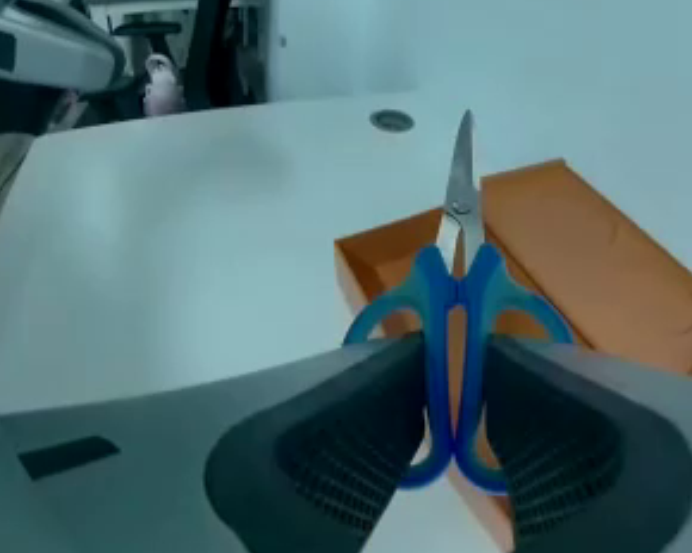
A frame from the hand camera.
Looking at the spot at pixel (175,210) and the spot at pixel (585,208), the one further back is the spot at pixel (175,210).
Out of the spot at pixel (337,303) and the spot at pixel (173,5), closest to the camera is the spot at pixel (337,303).
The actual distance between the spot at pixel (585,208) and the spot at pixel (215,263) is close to 38.7 centimetres.
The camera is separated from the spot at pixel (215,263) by 38.3 centimetres.
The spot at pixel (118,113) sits 107.0 centimetres from the camera.
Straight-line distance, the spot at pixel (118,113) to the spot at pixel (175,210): 95.3 centimetres.
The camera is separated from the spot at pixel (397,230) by 32.2 centimetres.
